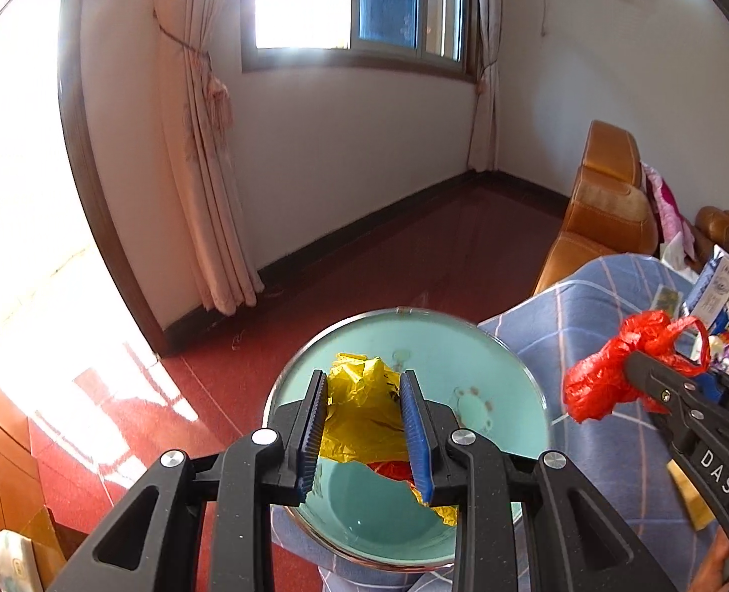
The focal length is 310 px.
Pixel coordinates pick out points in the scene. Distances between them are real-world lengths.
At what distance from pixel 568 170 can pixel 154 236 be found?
108.05 inches

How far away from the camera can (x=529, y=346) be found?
11.61 inches

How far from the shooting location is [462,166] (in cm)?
221.7

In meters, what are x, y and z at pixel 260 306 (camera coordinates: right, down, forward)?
(-0.414, 0.041, 1.183)

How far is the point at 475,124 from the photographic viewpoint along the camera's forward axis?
2037mm

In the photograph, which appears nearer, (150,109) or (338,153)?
(150,109)

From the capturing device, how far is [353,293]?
4.180 feet

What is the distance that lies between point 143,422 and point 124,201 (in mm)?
681

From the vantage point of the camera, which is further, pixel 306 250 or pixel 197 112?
pixel 306 250

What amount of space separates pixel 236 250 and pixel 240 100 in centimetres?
49.1

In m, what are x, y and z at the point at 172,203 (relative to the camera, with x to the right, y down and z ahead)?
(-0.557, -0.273, 0.746)

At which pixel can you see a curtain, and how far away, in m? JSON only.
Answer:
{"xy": [202, 174], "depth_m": 0.701}

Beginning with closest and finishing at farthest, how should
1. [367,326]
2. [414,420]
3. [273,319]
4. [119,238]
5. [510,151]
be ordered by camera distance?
1. [414,420]
2. [367,326]
3. [119,238]
4. [273,319]
5. [510,151]

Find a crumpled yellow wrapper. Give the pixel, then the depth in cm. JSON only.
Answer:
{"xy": [362, 414], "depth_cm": 10.8}

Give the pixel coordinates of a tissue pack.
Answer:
(6,565)

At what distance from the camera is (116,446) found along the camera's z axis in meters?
0.662

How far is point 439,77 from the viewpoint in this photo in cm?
147.9

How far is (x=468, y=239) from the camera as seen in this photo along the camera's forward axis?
1672 millimetres

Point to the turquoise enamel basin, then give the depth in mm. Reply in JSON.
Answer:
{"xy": [463, 345], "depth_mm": 286}

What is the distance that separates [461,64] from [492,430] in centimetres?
239.3

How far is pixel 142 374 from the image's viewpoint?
2.897ft
